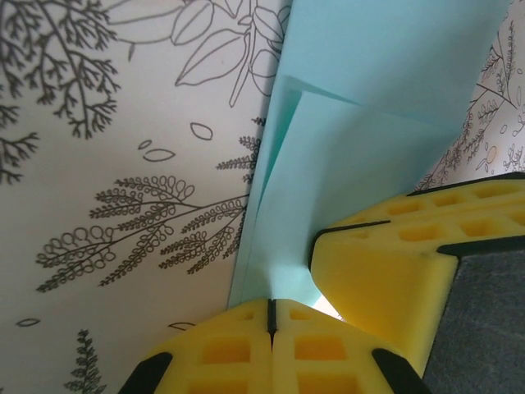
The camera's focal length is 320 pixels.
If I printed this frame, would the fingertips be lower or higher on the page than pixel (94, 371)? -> The fingertips are higher in the frame.
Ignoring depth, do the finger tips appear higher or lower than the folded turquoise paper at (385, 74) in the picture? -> In the picture, the finger tips appear lower than the folded turquoise paper at (385, 74).
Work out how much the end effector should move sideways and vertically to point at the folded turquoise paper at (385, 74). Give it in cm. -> Move 3.4 centimetres right and 6.3 centimetres up.
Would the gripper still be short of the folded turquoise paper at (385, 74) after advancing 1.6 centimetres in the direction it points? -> Yes
